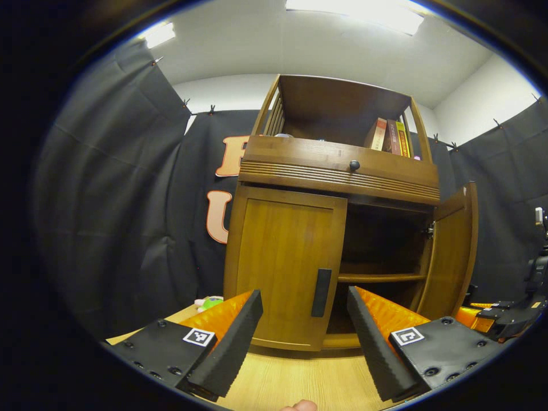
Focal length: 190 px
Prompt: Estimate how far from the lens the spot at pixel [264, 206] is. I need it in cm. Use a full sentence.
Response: The spot at pixel [264, 206] has a depth from the camera of 44.4 cm.

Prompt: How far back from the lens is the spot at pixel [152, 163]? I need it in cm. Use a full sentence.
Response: The z-distance from the camera to the spot at pixel [152, 163] is 80.7 cm.

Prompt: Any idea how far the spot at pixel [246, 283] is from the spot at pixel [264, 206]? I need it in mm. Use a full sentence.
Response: Taking depth into account, the spot at pixel [246, 283] and the spot at pixel [264, 206] are 223 mm apart.

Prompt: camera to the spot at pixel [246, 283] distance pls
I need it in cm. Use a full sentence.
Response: The spot at pixel [246, 283] lies at roughly 41.3 cm from the camera.

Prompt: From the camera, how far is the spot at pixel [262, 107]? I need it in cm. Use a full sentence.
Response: From where the picture was taken, the spot at pixel [262, 107] is about 57.8 cm away.

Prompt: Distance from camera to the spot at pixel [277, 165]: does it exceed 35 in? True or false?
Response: False.

